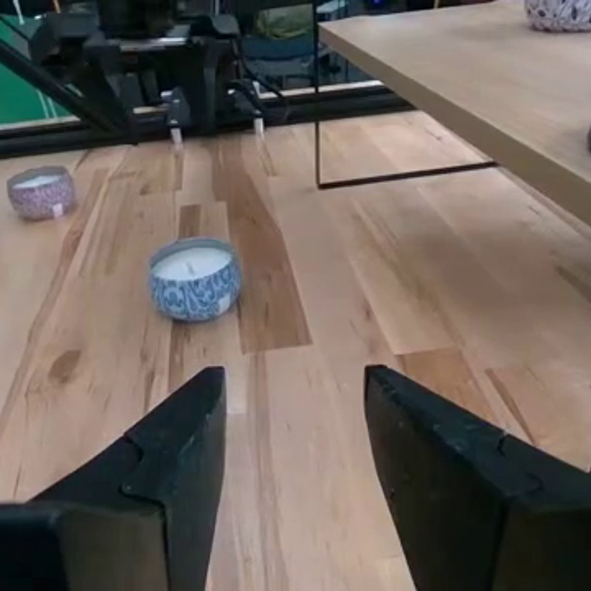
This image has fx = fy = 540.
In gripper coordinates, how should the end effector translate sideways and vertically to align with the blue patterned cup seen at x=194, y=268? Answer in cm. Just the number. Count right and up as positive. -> [-5.1, -5.5]
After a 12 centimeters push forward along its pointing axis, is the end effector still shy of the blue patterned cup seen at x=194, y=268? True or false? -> true
